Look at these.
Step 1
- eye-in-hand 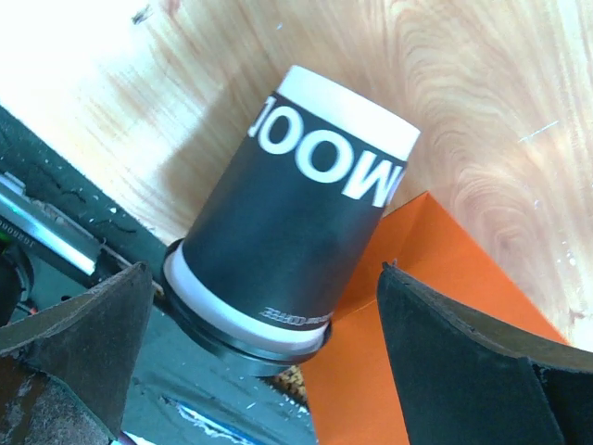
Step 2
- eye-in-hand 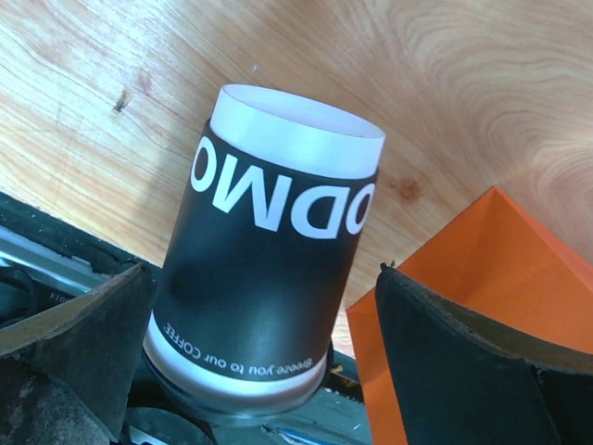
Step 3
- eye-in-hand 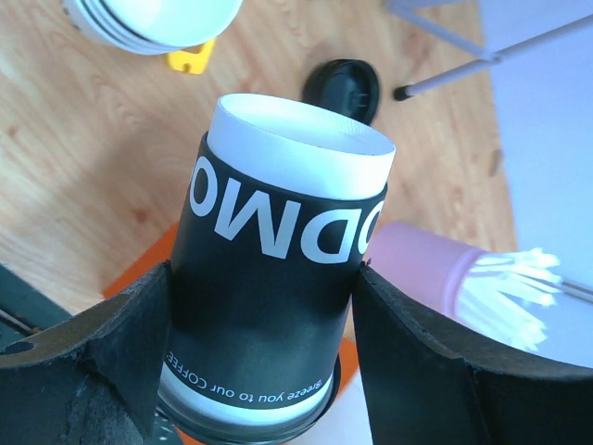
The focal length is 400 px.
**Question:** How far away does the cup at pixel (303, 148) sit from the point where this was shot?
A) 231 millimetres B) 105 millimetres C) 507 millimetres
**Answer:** B

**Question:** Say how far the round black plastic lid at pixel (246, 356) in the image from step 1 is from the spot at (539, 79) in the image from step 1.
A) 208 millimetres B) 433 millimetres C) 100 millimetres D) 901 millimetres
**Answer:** A

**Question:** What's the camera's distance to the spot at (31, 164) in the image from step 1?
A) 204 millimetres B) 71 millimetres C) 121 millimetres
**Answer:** A

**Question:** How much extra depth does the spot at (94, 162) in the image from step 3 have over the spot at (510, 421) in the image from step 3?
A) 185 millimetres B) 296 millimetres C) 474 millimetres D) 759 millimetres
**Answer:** B

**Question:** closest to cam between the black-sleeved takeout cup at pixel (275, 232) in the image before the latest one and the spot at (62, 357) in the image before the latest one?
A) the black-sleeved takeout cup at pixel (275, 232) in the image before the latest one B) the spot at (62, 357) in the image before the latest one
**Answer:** B

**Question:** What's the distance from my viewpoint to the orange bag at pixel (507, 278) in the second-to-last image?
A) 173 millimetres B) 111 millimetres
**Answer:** A

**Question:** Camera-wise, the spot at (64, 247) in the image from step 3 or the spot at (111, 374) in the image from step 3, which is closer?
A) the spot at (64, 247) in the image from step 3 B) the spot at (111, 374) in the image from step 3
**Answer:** B

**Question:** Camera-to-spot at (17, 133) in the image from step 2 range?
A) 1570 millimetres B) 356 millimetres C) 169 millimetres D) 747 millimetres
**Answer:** C

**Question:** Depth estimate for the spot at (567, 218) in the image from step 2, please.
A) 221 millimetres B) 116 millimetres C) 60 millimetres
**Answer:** A

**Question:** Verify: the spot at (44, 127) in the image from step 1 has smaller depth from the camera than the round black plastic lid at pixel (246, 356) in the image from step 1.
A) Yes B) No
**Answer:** B

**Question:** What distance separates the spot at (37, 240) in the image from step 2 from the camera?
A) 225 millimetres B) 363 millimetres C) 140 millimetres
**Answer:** A

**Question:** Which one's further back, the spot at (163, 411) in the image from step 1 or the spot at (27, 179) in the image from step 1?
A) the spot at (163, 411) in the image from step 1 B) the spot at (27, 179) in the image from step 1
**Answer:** A

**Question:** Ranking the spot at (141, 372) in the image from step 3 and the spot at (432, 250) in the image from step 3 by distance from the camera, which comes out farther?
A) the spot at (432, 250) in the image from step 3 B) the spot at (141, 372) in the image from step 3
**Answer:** A

